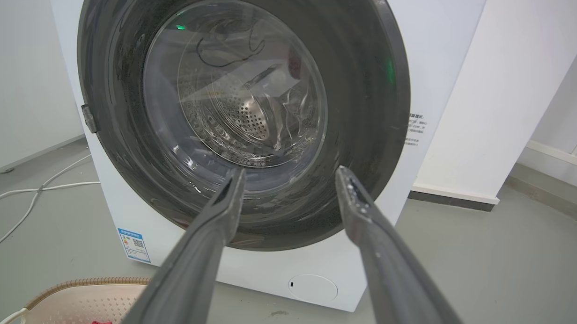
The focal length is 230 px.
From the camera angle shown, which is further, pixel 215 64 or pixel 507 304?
pixel 507 304

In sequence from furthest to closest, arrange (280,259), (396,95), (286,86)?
(280,259), (286,86), (396,95)

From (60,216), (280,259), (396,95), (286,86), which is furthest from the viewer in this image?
(60,216)

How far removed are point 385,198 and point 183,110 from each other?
1.240 feet

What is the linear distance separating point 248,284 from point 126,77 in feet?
1.645

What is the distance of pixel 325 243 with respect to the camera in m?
0.447

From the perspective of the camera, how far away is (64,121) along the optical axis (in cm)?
104.0

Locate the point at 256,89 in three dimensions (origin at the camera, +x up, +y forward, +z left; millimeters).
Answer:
(120, 379, 53)

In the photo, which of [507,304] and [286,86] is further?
[507,304]

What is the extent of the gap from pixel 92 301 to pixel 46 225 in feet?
1.606

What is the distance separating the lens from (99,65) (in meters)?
0.337

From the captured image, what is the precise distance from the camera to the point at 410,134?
32.0 cm

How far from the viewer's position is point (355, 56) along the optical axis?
265 millimetres

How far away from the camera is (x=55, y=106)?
987 millimetres

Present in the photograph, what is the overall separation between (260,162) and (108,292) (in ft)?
1.320

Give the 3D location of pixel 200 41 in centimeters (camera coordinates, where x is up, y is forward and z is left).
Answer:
(18.1, 34.0, 13.2)

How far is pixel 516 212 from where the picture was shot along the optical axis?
0.887 metres

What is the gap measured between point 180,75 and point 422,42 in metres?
0.354

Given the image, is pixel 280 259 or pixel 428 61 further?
pixel 280 259

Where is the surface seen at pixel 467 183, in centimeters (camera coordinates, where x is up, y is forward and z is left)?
(-7.4, 76.7, -60.4)

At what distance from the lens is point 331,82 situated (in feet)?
0.971

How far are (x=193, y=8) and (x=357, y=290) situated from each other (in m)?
0.587

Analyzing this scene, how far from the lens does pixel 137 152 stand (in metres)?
0.397
